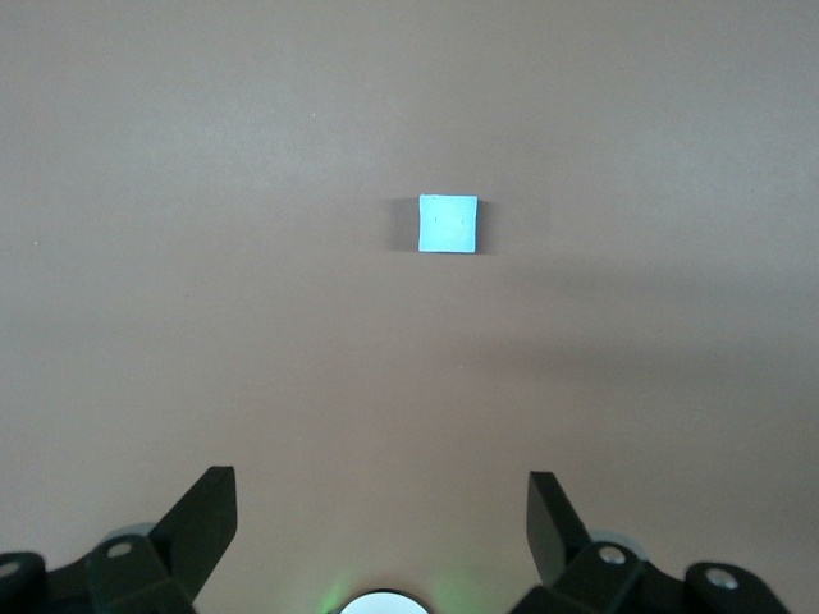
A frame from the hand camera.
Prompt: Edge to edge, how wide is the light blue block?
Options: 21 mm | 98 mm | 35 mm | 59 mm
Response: 59 mm

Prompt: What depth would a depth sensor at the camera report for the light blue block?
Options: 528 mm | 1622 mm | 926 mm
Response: 528 mm

